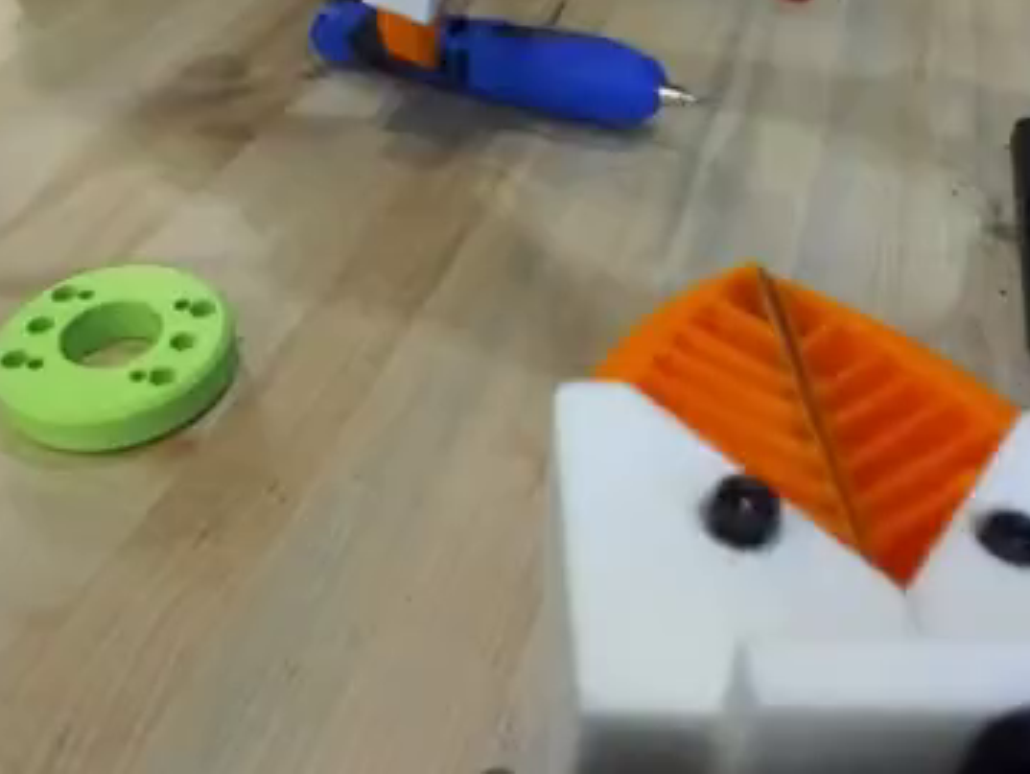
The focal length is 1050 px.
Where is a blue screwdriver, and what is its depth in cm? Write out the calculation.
Position in the image: (582, 79)
Edge pixels: (312, 29), (694, 98)
Apparent size = √((694 − 312)² + (98 − 29)²) = 388 px
Physical size ≈ 22.0 cm
Distance from the camera = focal length × physical size / apparent size = 1050 × 22.0 / 388 = 59.5 cm
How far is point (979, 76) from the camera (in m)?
0.63
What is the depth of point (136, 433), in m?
0.37
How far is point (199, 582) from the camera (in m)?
0.33
